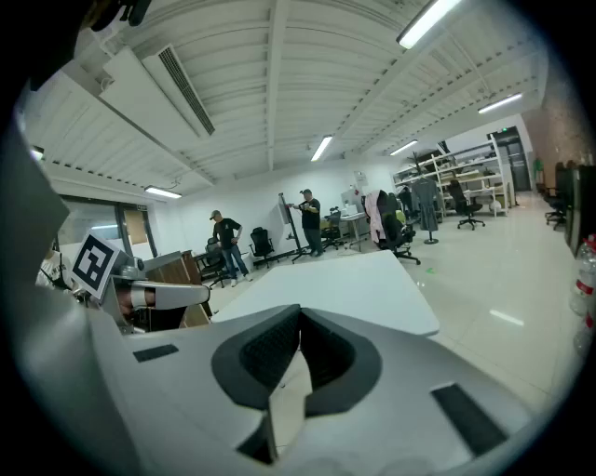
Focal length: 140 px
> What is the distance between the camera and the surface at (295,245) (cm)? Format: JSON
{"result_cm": 429}
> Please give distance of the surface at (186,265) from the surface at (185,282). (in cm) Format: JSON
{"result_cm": 22}
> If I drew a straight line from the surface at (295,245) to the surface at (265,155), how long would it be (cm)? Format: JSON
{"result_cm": 270}
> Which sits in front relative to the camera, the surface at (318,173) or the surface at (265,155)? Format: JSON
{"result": "surface at (265,155)"}
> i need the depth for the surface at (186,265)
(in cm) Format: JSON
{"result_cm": 127}
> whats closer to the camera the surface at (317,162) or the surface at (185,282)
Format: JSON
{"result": "surface at (185,282)"}
